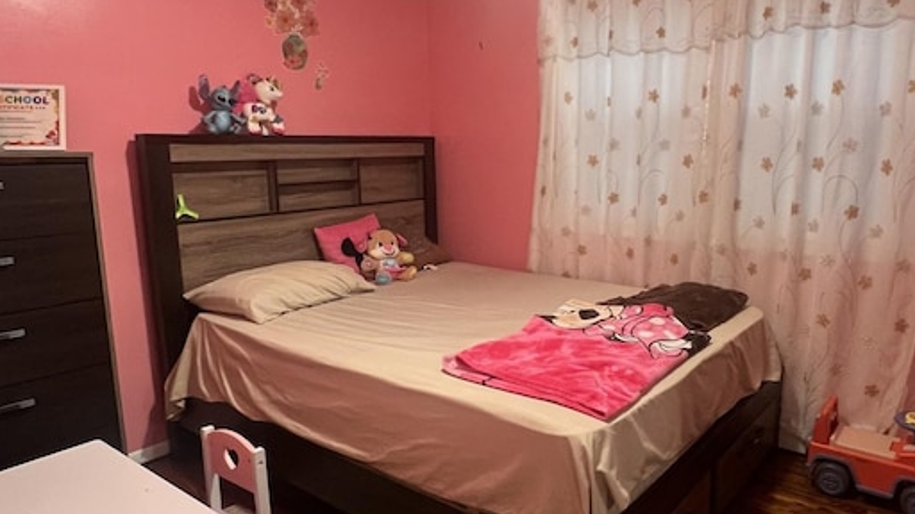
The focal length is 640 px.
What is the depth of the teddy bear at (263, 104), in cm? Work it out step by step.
Opposite edges: (258, 74), (258, 135)
True span ≈ 29.2 cm
Span in the image = 135 - 74 = 61 px
Depth = focal length * true span / span in the image = 640 * 29.2 / 61 = 306.4 cm
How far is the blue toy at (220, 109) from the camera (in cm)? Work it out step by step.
Opposite edges: (205, 77), (205, 132)
True span ≈ 25.3 cm
Span in the image = 132 - 77 = 55 px
Depth = focal length * true span / span in the image = 640 * 25.3 / 55 = 294.4 cm
